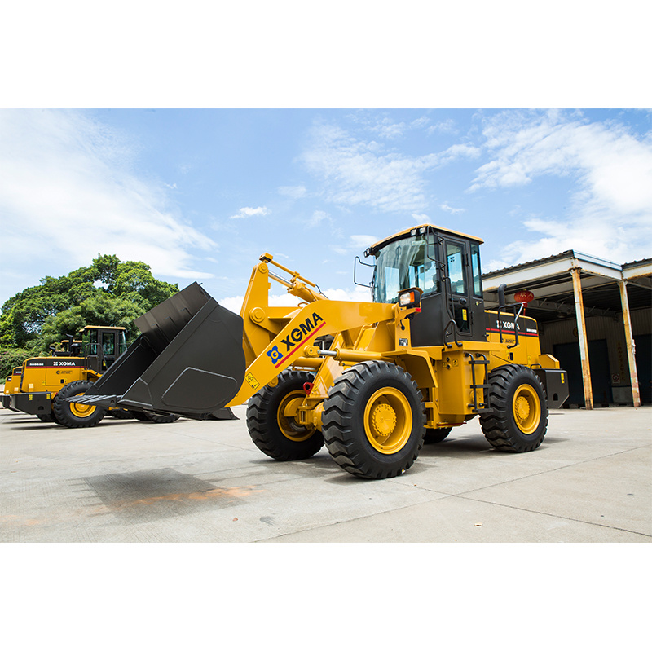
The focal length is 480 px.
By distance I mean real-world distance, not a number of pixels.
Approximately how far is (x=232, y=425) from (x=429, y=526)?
10319 mm

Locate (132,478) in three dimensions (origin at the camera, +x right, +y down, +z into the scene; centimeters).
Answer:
(-229, 181, 566)

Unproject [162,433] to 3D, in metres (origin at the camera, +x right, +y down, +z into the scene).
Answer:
(-3.87, 2.56, 11.32)

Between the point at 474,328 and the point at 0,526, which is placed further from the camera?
the point at 474,328

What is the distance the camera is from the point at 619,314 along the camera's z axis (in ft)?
80.1

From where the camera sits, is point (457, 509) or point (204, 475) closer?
point (457, 509)

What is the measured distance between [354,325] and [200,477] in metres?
2.62

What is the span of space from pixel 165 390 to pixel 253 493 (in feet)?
4.54

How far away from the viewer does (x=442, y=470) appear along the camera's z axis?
5688 millimetres

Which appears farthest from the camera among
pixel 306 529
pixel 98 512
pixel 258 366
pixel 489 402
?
pixel 489 402

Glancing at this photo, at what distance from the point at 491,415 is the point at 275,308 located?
11.0 ft

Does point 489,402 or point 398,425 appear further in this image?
point 489,402

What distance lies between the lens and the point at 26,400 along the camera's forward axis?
13711 millimetres

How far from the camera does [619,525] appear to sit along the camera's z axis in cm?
344

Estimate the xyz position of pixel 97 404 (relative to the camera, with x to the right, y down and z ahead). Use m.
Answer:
(-2.11, 0.73, 4.43)

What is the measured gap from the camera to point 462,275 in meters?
7.10

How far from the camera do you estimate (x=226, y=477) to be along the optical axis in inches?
220

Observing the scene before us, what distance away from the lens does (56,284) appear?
46844 mm

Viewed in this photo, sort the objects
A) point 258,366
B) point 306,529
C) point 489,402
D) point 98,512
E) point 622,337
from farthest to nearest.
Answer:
point 622,337 → point 489,402 → point 258,366 → point 98,512 → point 306,529

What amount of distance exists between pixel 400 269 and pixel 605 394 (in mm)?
20704

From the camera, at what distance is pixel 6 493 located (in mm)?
5109

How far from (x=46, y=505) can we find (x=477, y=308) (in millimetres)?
5938

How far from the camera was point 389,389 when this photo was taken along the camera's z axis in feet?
17.4
